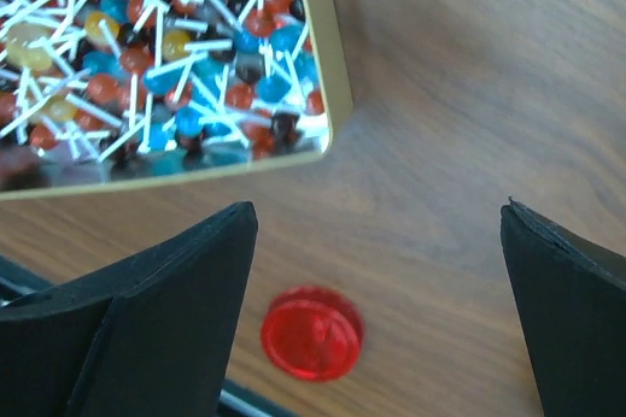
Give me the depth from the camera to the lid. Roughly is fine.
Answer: Roughly 286mm
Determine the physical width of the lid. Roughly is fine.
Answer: Roughly 60mm
